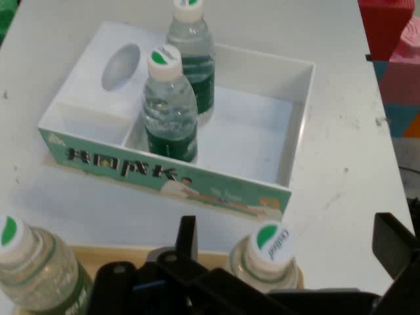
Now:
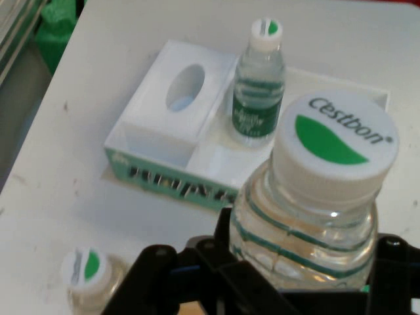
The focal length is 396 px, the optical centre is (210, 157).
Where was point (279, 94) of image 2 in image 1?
[209, 68]
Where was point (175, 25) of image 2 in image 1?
[115, 9]
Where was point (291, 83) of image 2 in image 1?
[227, 60]
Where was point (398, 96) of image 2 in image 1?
[332, 70]
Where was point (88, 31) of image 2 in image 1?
[26, 19]
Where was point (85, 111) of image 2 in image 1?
[24, 98]
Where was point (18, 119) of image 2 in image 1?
out of view
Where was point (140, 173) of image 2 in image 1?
[78, 155]
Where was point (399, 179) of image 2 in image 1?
[333, 147]
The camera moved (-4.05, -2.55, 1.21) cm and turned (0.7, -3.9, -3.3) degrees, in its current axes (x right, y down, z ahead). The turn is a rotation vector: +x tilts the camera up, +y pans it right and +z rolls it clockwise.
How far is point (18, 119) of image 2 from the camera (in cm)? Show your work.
In image 1: out of view, so can't triangulate
Estimated depth ≈ 70.5 cm
